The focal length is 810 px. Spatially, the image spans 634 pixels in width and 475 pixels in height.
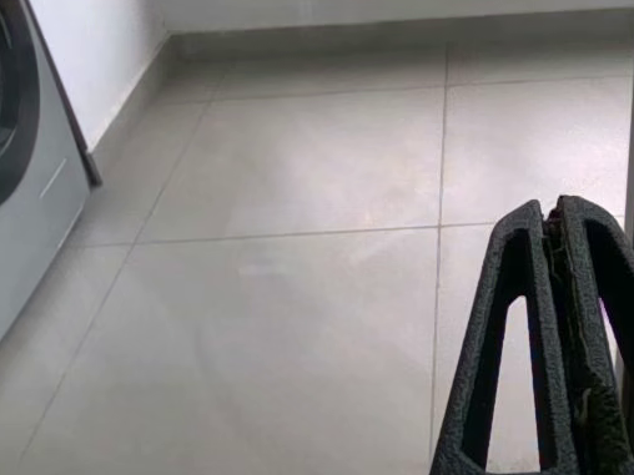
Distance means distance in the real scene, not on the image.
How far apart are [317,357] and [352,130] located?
680 mm

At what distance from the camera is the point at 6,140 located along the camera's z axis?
1394 mm

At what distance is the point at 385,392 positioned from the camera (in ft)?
4.14

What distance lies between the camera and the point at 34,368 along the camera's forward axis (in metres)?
1.38

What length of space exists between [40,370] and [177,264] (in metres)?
0.30

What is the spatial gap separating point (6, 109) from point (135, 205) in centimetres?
37.7

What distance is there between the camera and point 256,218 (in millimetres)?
1642

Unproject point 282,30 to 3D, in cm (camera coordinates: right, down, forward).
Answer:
(-8.1, -57.2, 228.4)

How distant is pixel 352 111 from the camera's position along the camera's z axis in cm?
189.9

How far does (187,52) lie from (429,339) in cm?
121.3

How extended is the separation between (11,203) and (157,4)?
3.052 feet

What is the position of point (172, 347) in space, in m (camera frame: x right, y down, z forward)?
(-0.224, 0.179, 1.378)

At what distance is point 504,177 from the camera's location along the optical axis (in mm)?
1631

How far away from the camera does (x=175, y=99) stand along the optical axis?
204.2 centimetres

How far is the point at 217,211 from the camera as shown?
1.69 m

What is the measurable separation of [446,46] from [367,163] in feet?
1.77

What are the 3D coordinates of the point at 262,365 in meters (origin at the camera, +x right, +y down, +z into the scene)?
(-0.079, 0.206, 1.326)

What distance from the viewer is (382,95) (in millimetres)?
1936
